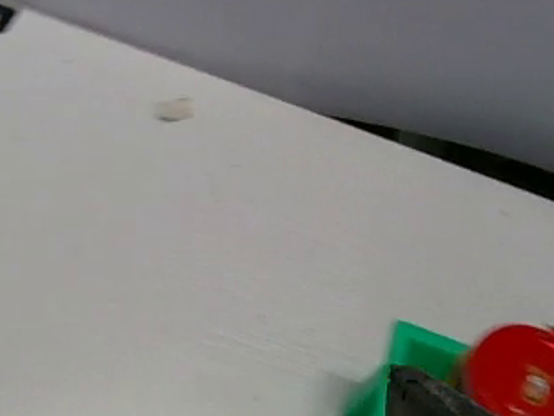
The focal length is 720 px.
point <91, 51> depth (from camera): 598 mm
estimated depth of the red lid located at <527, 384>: 353 mm
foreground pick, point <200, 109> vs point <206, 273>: point <206, 273>
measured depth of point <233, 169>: 561 mm
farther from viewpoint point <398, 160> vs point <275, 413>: point <398, 160>
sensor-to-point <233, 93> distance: 607 mm
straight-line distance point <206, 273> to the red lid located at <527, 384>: 232 mm
